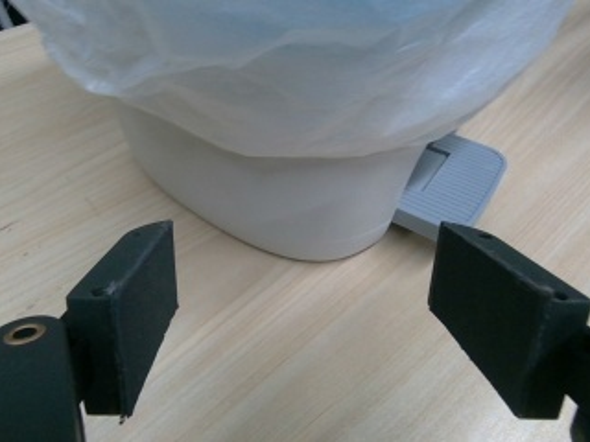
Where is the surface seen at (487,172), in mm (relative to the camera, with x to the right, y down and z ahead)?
(97, -25, 207)

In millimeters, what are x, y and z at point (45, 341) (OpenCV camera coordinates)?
(-38, 19, 59)

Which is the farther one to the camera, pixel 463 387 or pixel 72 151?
pixel 72 151

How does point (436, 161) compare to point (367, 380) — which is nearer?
point (367, 380)

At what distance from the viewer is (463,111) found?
0.132 metres

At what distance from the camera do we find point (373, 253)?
210 millimetres

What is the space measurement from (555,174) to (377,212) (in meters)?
0.145

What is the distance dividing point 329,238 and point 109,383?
0.129m

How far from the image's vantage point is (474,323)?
0.088m

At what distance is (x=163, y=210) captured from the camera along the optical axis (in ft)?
0.733

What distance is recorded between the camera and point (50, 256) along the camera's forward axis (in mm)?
201

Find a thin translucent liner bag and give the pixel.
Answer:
[294,65]

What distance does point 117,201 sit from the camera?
0.227 metres

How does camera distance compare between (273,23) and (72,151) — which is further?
(72,151)

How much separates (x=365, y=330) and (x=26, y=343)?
14.7cm

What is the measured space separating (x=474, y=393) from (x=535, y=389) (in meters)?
0.105

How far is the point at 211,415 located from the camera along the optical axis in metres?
0.157

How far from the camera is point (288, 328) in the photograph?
0.182 metres
